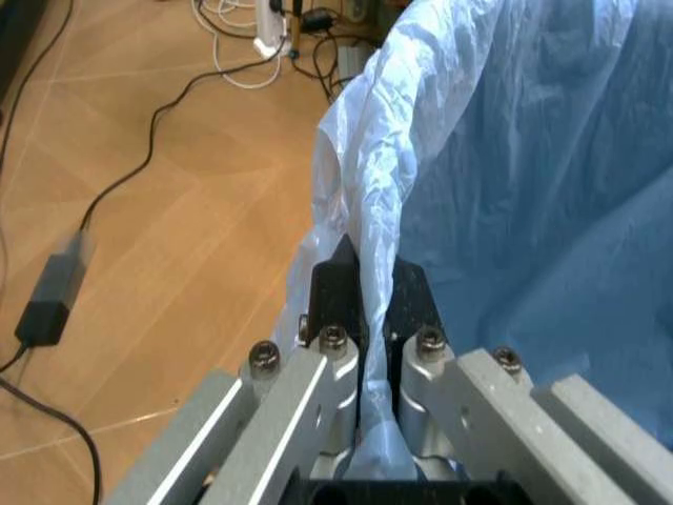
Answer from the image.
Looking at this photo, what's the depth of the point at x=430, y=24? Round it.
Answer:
12 centimetres.
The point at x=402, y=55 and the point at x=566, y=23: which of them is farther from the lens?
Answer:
The point at x=566, y=23.
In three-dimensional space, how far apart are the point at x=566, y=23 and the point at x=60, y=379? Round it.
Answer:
70 centimetres.
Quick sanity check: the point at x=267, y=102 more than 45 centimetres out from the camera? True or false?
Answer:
True.
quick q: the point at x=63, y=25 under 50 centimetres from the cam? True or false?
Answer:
False.
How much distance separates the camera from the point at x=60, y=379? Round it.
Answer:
54 centimetres.
